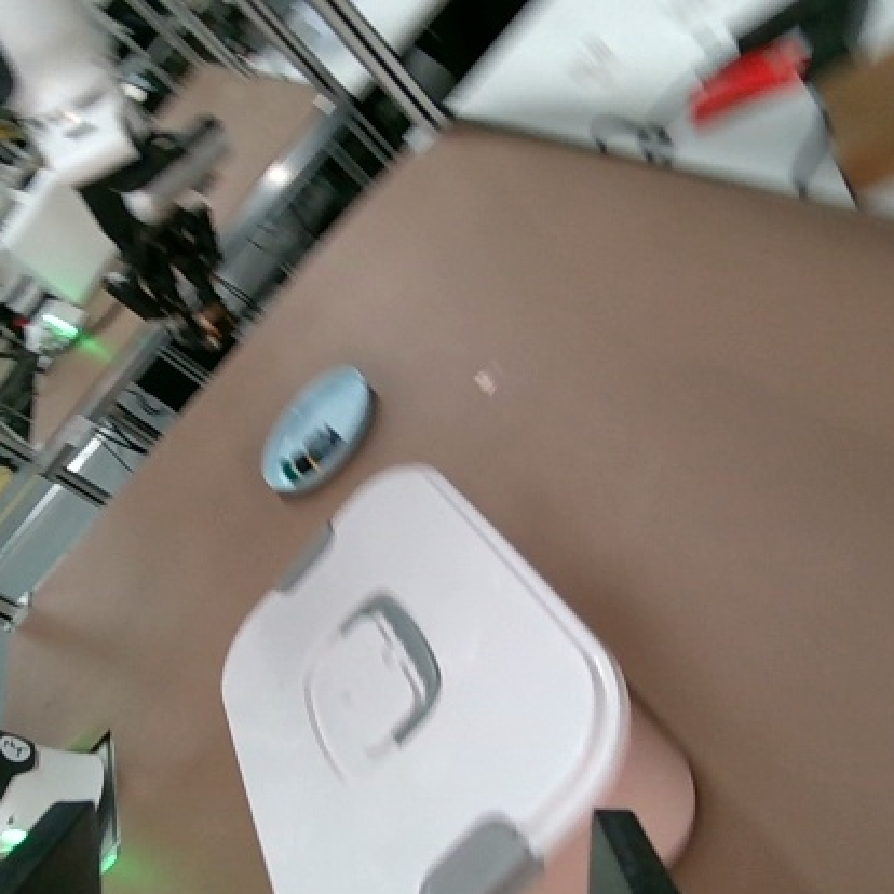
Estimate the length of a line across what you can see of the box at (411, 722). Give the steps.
Physical size ≈ 23.2 cm
Edge pixels: (266, 868), (547, 587)
Size in pixels = √((547 − 266)² + (868 − 587)²) = 397 px
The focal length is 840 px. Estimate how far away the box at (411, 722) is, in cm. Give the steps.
Depth = focal length × physical size / size in pixels = 840 × 23.2 / 397 = 49.1 cm
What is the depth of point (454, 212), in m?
1.17
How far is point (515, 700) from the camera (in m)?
0.43
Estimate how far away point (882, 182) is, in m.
0.63
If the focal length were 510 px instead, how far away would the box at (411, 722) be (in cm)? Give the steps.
Depth = focal length × physical size / size in pixels = 510 × 23.2 / 397 = 29.8 cm
